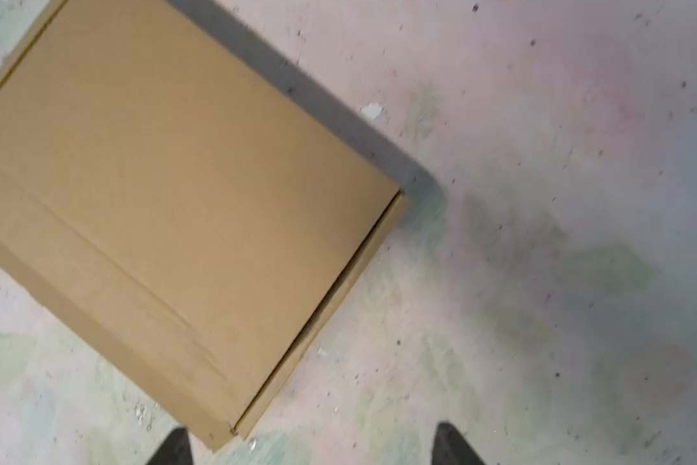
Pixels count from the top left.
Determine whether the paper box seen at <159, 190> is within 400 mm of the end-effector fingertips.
Yes.
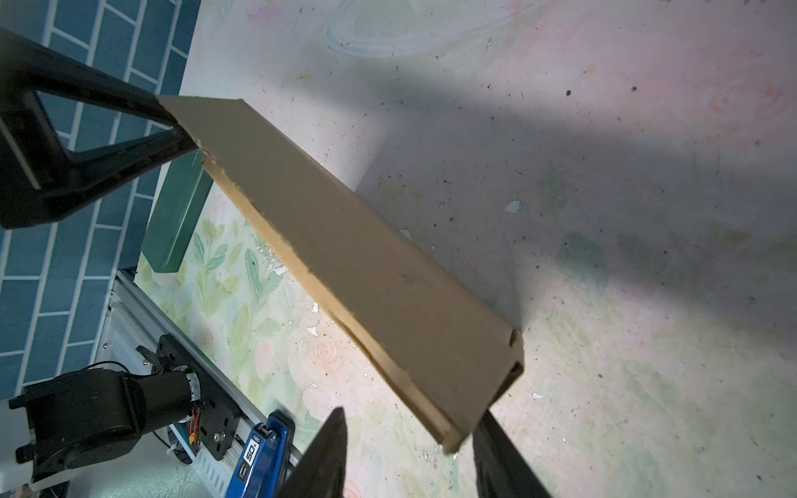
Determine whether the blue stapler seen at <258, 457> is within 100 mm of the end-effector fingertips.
No.
